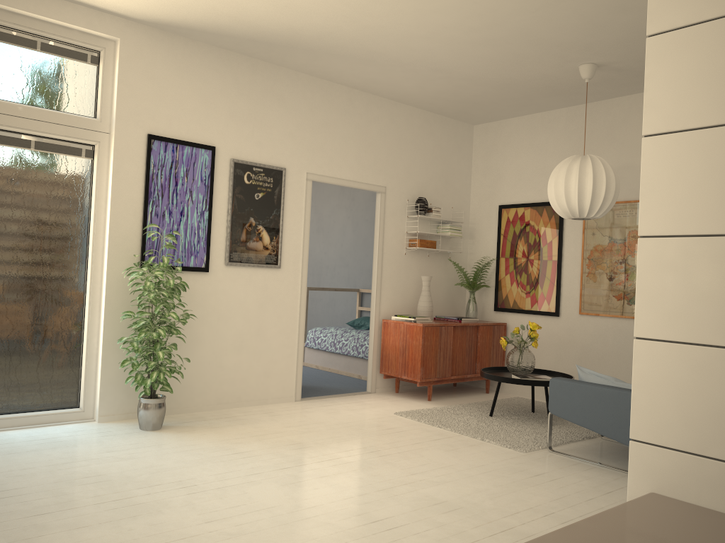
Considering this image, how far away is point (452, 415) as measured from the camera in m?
5.18

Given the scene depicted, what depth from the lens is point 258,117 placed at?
5.25 metres

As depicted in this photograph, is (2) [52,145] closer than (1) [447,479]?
No

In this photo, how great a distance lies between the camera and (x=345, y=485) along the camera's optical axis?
3.37m

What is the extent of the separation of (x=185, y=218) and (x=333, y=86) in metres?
1.92

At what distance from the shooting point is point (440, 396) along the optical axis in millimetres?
6113

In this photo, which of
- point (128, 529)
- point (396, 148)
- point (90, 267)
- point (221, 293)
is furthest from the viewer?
point (396, 148)

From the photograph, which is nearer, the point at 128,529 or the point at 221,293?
the point at 128,529

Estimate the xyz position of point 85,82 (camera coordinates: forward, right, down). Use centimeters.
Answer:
(446, -197, -131)

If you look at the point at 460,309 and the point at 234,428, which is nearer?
the point at 234,428

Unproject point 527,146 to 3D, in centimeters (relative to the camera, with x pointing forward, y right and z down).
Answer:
(650, 171, -125)

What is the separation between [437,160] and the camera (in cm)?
667

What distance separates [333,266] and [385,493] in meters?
5.76

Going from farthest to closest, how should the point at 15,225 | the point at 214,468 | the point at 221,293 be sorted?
the point at 221,293, the point at 15,225, the point at 214,468

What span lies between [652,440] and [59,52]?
4.74 m

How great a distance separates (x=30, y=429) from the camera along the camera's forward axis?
418cm

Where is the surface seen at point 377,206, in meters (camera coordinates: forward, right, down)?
(6.17, 0.15, -0.60)

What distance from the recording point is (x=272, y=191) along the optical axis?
5330 mm

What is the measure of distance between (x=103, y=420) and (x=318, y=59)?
3.24m

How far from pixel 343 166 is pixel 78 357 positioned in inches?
110

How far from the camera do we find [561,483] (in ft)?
11.7

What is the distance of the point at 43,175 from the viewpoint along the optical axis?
4296 mm

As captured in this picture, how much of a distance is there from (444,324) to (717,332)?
5.42 meters
